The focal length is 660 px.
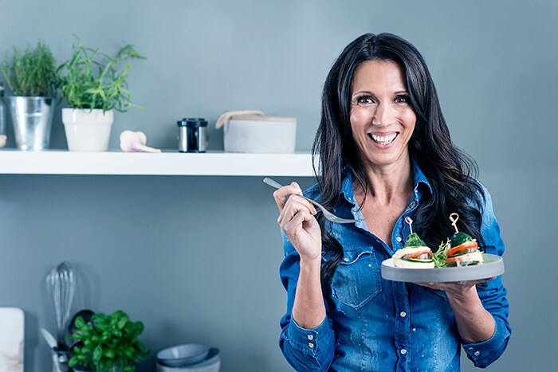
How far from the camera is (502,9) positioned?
1.82 m

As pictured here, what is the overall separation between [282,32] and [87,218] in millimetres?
739

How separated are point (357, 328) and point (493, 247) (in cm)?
27

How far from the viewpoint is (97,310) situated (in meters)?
1.84

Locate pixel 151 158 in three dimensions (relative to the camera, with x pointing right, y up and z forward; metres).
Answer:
(-0.31, 0.07, 1.60)

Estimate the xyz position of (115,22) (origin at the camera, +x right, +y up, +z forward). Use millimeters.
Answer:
(-438, 436, 1768)

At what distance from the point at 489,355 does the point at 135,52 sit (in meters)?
1.16

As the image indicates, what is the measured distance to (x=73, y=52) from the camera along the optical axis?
172 centimetres

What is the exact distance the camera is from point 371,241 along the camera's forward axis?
3.73 feet

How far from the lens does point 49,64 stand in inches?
66.6

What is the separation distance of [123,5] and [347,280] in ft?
3.44

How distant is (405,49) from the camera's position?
3.59 feet

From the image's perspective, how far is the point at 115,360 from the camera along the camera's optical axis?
170 centimetres

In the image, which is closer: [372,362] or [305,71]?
[372,362]

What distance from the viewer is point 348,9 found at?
180 cm

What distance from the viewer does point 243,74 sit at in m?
1.81

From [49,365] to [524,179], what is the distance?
1418 mm

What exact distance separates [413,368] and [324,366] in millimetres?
153

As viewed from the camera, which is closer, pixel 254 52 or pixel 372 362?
pixel 372 362

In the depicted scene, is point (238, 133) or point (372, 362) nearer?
point (372, 362)

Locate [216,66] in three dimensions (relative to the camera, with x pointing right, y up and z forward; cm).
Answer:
(-17, 33, 180)
